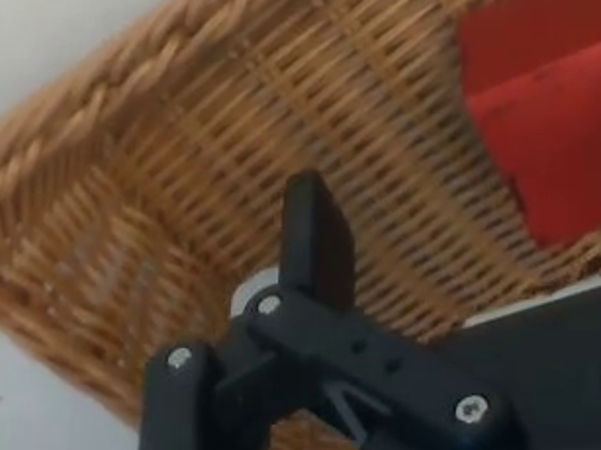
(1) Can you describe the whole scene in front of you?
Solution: I'm looking down into a brown woven basket that sits on a pale surface. A red object with flat faces is at the right, and my black gripper, with silver screws, reaches in from the bottom. Something whitish and rounded is partly hidden behind the gripper.
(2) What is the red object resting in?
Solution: A woven wicker basket
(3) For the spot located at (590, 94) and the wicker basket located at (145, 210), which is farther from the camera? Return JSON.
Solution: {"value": "wicker basket"}
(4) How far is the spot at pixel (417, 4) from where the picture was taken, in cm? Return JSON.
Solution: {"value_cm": 33.0}
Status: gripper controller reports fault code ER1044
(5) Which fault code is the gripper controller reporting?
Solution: ER1044
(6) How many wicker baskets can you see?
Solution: One
